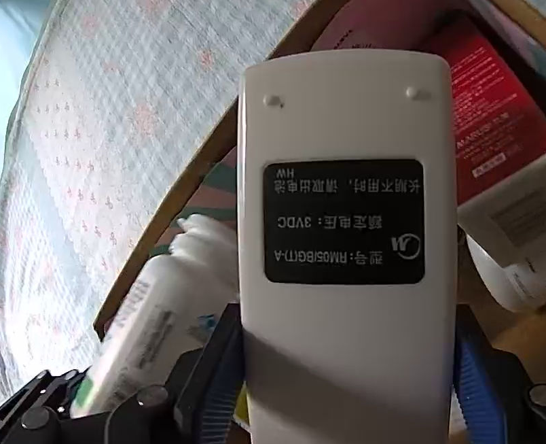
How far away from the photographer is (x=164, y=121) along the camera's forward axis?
0.353m

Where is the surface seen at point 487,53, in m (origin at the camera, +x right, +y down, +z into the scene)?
(0.079, -0.064, 0.133)

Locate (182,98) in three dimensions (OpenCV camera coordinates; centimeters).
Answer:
(-7.9, -10.2, 33.6)

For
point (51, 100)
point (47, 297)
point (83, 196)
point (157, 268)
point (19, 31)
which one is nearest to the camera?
point (157, 268)

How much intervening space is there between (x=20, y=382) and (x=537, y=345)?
1109mm

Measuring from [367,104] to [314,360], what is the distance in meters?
0.063

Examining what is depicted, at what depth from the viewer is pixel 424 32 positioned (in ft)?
0.557

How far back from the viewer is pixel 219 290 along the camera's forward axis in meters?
0.161

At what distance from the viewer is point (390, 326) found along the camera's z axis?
93 millimetres

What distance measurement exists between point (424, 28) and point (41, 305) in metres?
0.710

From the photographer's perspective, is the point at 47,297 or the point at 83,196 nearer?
the point at 83,196

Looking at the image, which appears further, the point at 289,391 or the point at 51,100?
the point at 51,100

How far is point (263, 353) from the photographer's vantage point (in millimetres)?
103

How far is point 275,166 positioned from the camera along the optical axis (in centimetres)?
10.1

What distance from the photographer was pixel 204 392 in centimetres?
8.2

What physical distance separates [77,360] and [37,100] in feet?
1.305

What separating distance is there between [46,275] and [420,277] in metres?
0.650

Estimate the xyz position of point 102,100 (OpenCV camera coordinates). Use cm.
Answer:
(-19.8, -13.3, 43.2)

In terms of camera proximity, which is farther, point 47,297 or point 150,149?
point 47,297

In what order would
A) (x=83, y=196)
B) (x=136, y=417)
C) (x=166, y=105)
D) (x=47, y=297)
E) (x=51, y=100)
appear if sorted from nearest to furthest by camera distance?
(x=136, y=417) < (x=166, y=105) < (x=83, y=196) < (x=51, y=100) < (x=47, y=297)

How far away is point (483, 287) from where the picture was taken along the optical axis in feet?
0.644

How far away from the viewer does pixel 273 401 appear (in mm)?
103
